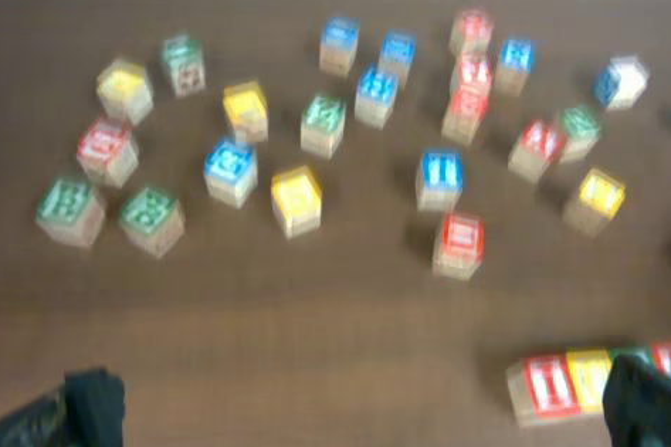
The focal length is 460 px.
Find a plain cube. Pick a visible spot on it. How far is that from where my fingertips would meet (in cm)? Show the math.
Where the fingertips would meet: pixel (344, 390), depth ≈ 9.5 cm
Plain cube: pixel (70, 210), depth ≈ 32.4 cm
Ahead = object depth - fingertip depth = 32.4 - 9.5 = 22.9 cm
Right of the fingertips ≈ -19.7 cm
Down from the fingertips ≈ -4.6 cm
Total distance = sqrt(ahead^2 + right^2 + down^2) = sqrt(22.9^2 + (-19.7)^2 + (-4.6)^2) = 30.6 cm
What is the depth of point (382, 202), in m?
0.386
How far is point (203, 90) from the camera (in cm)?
43.7
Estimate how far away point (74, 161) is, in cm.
38.4
